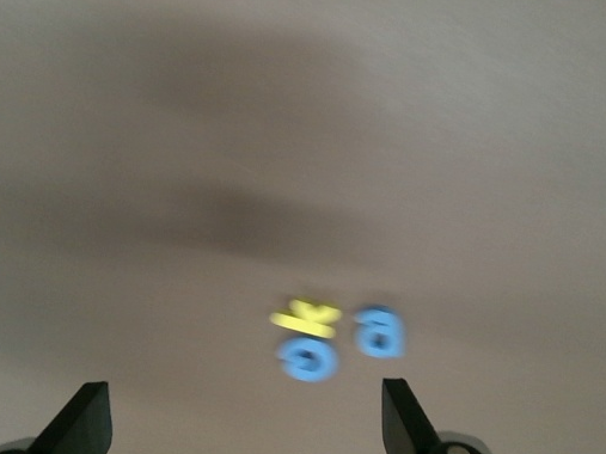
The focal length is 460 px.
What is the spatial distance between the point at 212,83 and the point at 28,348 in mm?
228

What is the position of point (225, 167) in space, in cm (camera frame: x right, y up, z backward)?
(-4.5, 3.4, -26.5)

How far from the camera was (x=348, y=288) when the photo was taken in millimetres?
286

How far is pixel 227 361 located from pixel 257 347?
2.4cm

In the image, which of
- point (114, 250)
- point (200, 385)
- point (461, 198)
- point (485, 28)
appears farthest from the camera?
point (200, 385)

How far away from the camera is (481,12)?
0.23 metres

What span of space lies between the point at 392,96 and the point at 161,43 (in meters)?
0.13

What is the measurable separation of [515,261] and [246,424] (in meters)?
0.21

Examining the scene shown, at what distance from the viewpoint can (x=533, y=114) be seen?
0.25 metres

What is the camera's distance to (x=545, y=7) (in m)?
0.23

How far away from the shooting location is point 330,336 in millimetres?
298

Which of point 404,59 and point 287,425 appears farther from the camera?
point 287,425

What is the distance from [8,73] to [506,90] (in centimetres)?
27.4

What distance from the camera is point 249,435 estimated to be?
1.079 feet

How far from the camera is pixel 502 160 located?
25.7 centimetres

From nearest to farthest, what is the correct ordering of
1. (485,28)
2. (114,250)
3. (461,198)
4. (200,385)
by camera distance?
(485,28), (461,198), (114,250), (200,385)

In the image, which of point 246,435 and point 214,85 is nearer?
point 214,85

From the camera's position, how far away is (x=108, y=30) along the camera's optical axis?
0.24 meters

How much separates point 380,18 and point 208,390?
0.841 ft

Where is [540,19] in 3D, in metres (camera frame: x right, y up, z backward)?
(0.118, 0.103, -0.233)

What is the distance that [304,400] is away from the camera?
1.038 ft

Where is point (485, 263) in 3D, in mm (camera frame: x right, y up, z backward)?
(107, -21, -277)

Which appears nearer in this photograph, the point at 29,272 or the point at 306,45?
the point at 306,45
